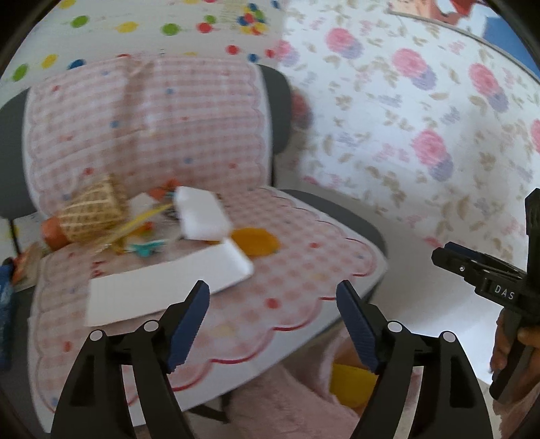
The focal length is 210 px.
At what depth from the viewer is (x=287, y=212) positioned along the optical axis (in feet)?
1.458

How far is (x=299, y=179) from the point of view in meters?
0.815

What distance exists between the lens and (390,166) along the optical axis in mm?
557

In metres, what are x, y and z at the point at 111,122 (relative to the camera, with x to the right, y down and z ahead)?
(-0.288, -0.183, 0.267)

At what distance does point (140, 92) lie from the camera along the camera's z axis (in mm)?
295

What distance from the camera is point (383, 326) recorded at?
2.66 inches

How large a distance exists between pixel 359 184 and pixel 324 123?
9.70 inches

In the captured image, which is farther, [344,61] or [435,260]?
[344,61]

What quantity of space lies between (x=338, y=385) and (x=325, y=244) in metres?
0.349

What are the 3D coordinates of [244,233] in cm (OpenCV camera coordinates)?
(-4.2, 2.4, 35.0)

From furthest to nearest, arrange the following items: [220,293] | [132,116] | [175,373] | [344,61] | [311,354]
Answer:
[344,61]
[311,354]
[132,116]
[220,293]
[175,373]

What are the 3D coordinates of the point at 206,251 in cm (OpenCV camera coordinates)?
(-8.7, 4.3, 27.4)

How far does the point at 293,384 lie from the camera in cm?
24.3

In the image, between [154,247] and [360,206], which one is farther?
[360,206]

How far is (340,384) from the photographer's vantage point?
1.158 ft

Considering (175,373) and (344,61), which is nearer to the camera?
(175,373)

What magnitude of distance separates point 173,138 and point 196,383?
41.7cm

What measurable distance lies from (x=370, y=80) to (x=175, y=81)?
1.829 ft

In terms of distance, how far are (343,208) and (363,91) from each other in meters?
0.407

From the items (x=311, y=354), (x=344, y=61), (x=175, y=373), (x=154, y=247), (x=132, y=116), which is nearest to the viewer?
(x=175, y=373)

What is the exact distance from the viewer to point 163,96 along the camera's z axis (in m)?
0.328

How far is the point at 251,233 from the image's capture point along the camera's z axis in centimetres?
35.6

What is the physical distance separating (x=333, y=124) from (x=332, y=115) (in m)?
0.032
